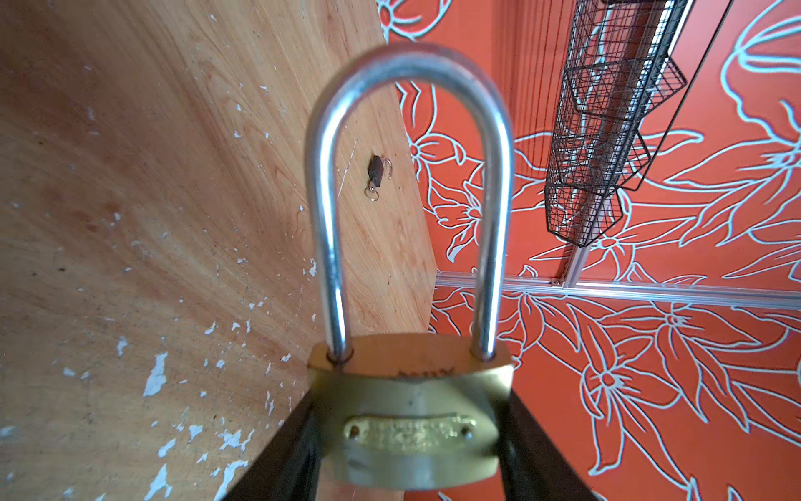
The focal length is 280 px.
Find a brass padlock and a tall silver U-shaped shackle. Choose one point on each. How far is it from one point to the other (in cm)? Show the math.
Brass padlock: at (410, 395), depth: about 7.5 cm
Tall silver U-shaped shackle: at (399, 61), depth: about 5.4 cm
Difference across the image: about 7.1 cm
Depth difference = 7.5 - 5.4 = 2.1 cm
Distance = sqrt(difference across the image^2 + depth difference^2) = sqrt(7.1^2 + 2.1^2) = 7.4 cm
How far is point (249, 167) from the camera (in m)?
0.20
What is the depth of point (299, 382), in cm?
25.8
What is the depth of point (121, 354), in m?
0.13
